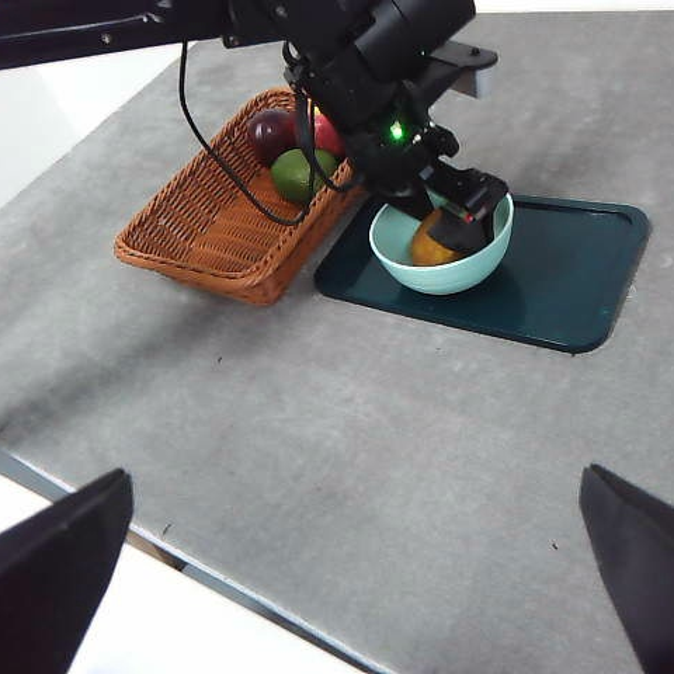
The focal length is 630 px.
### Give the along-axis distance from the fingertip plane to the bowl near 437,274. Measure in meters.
0.375 meters

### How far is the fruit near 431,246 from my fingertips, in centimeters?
41.6 centimeters

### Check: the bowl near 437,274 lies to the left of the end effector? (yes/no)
no

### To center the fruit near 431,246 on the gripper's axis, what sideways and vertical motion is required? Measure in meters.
0.062 meters right, 0.048 meters down

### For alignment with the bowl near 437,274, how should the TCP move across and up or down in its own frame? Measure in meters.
0.063 meters right, 0.063 meters down

